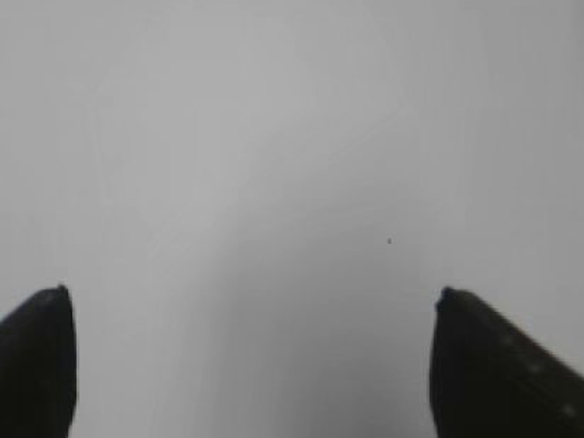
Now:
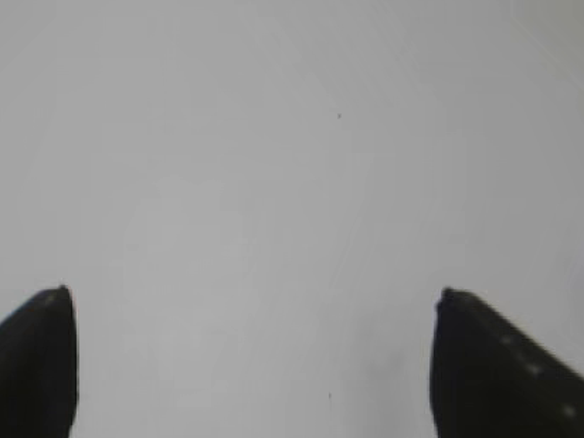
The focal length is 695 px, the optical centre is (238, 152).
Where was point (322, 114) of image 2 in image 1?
[382, 207]
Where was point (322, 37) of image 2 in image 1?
[386, 109]
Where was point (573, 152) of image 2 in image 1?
out of view
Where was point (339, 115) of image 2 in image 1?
[400, 209]
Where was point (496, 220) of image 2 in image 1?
[553, 337]
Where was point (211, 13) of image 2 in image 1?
[264, 77]
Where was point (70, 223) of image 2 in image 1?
[132, 331]
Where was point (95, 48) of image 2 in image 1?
[141, 126]
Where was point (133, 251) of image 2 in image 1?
[195, 361]
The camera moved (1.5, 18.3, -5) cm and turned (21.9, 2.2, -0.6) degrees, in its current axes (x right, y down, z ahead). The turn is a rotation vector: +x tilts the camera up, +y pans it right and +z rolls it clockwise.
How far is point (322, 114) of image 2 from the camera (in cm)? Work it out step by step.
In image 1: (382, 207)
Lens distortion: small
Corrected for the turn = (382, 207) rotated by (-21.9, -2.2, 0.6) degrees = (367, 497)
Disparity in y = 497 - 114 = 383 px
Pixels from centre = 497 - 152 = 345 px
Depth = (focal length · move down - pixels from centre · move ahead) / disparity = (695 · 18.3 - 345 · (-5)) / 383 = (12718.5 - (-1725)) / 383 = 14443.5 / 383 = 37.7 cm
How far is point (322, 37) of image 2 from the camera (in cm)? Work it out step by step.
In image 1: (386, 109)
Lens distortion: small
Corrected for the turn = (386, 109) rotated by (-21.9, -2.2, 0.6) degrees = (364, 383)
Disparity in y = 383 - 37 = 346 px
Pixels from centre = 383 - 152 = 231 px
Depth = (focal length · move down - pixels from centre · move ahead) / disparity = (695 · 18.3 - 231 · (-5)) / 346 = (12718.5 - (-1155)) / 346 = 13873.5 / 346 = 40.1 cm
